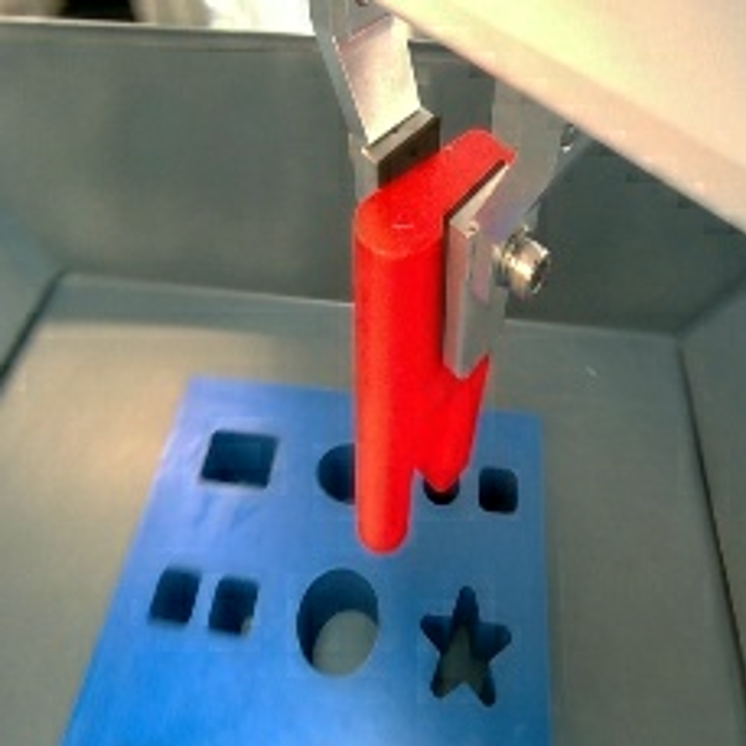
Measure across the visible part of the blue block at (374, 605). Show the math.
Real size ≈ 22.9 cm
Edges: (112, 605), (545, 605)
Apparent size = 545 - 112 = 433 px
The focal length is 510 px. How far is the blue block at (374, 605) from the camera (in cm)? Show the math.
Depth = focal length · real size / apparent size = 510 · 22.9 / 433 = 27.0 cm
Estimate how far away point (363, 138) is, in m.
0.124
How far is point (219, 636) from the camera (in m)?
0.261
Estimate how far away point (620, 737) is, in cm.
28.4
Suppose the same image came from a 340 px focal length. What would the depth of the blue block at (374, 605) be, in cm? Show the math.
Depth = focal length · real size / apparent size = 340 · 22.9 / 433 = 18.0 cm
